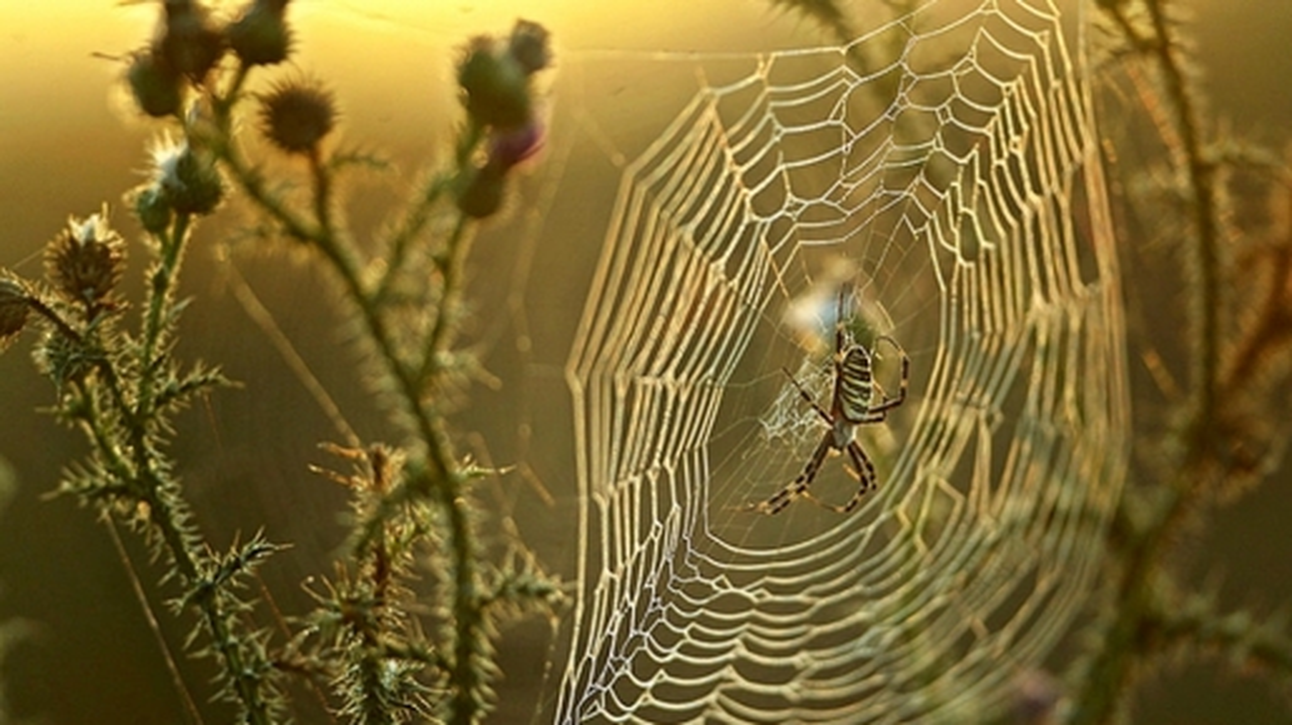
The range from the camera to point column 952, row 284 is 528 millimetres.
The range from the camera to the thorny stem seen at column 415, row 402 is 343 millimetres.
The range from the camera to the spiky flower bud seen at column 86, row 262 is 371 millimetres.
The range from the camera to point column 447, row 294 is 358 millimetres.
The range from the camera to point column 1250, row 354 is 308 millimetres.
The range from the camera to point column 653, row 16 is 503 millimetres.
